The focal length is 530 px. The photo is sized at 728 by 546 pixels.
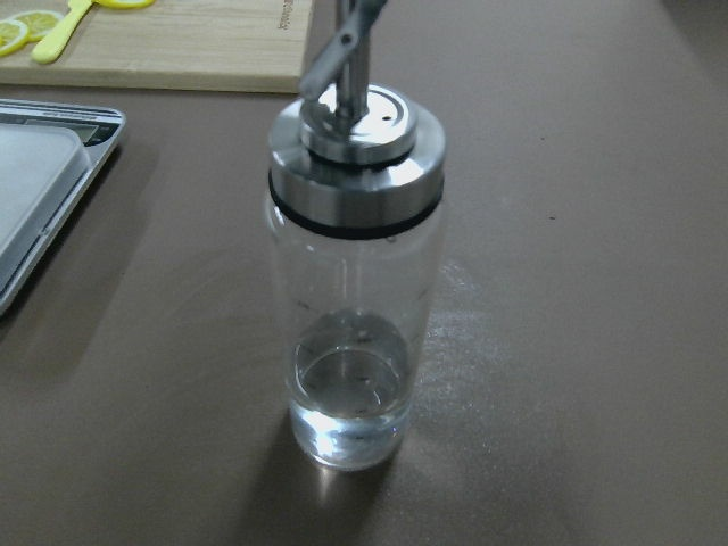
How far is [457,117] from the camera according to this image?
17.59 inches

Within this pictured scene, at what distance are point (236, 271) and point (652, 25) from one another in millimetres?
539

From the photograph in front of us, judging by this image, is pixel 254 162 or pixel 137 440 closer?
pixel 137 440

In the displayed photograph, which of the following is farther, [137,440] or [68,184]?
[68,184]

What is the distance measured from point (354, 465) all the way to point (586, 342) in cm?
15.3

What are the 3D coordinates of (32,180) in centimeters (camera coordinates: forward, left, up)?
(32.0, 20.3, 5.6)

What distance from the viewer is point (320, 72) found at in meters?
0.131

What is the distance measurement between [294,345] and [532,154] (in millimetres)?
301

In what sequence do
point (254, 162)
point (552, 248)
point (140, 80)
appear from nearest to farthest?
point (552, 248) → point (254, 162) → point (140, 80)

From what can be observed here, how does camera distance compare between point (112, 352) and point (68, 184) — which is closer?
point (112, 352)

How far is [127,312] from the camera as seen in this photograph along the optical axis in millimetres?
304

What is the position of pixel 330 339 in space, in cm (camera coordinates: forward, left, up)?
(17.8, 1.2, -2.3)

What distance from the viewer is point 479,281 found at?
33.0 cm

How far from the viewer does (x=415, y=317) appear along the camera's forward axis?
0.188m

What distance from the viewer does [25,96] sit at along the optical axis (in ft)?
1.455

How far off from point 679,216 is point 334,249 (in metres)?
0.328

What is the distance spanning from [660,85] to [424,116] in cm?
44.9

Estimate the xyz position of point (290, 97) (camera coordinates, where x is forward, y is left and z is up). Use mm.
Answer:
(457, 65, 151)

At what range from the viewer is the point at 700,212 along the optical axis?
38.0 cm

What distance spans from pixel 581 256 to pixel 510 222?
2.05 inches

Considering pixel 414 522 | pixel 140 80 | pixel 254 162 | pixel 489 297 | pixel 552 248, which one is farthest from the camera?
pixel 140 80

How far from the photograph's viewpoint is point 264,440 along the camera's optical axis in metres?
0.258

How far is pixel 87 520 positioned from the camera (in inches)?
9.11
